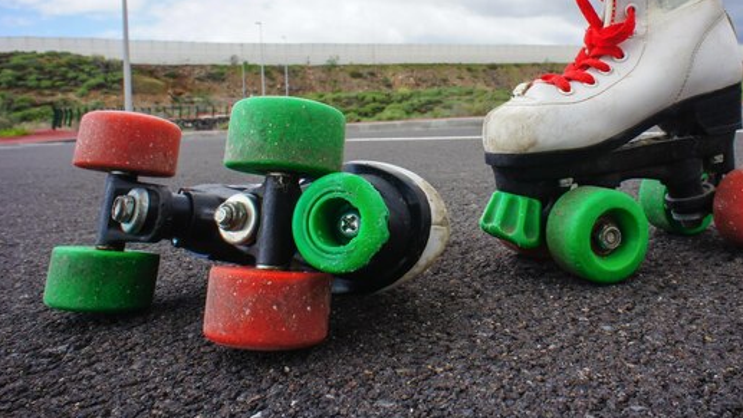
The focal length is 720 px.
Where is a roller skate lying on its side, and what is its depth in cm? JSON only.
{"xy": [250, 223], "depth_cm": 45.8}
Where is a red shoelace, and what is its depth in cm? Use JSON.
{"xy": [594, 40], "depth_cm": 63.8}
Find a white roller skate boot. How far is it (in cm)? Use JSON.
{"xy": [620, 102], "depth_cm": 58.2}
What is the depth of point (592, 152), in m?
0.579
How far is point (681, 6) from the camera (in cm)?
63.0
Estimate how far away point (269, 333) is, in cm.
41.9
